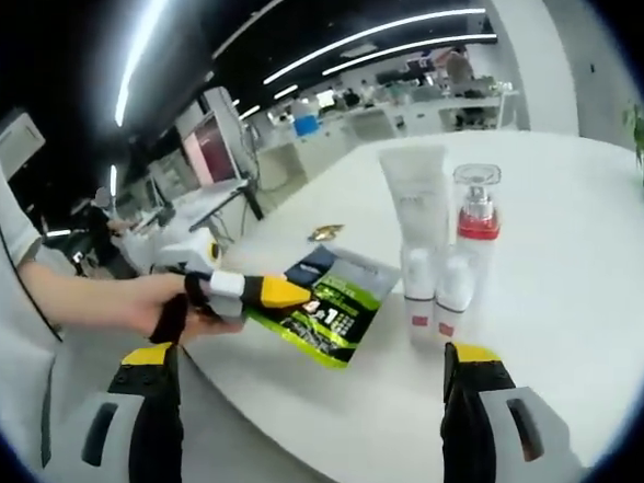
Prompt: the depth at the red-collared pump bottle at pixel (474, 223)? I need it in cm.
Response: It's about 15.0cm away.

Prompt: Please tell me the depth of the white tube at pixel (415, 207) as seen from the camera. I need it in cm.
Response: About 18.6cm.

Prompt: Check: the point at (317, 168) nearer than 400cm to camera?
Response: Yes.

Prompt: Range to the point at (283, 128)? I need it in cm.
Response: About 320.1cm from the camera.

Prompt: camera distance: the point at (244, 257) less than the point at (310, 426)?
Response: No.

